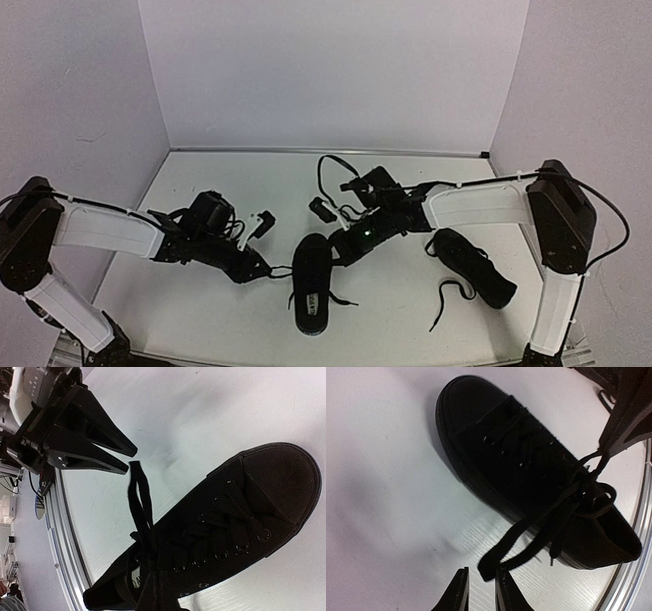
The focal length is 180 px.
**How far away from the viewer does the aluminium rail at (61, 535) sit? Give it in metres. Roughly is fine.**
0.30 m.

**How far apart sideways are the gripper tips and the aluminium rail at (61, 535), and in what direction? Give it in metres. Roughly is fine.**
Left 0.20 m.

